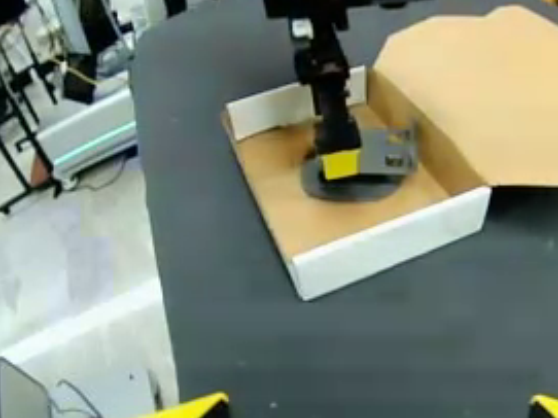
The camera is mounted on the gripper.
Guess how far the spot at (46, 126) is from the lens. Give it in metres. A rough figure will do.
1.61 m from the camera.
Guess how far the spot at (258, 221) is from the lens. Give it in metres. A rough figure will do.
0.34 m from the camera.
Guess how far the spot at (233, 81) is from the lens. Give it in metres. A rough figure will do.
0.52 m from the camera.
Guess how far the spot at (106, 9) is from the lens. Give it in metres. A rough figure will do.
1.75 m from the camera.
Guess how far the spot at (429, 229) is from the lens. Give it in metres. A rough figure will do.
0.27 m from the camera.
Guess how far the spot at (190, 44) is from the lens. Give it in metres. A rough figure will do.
0.64 m from the camera.
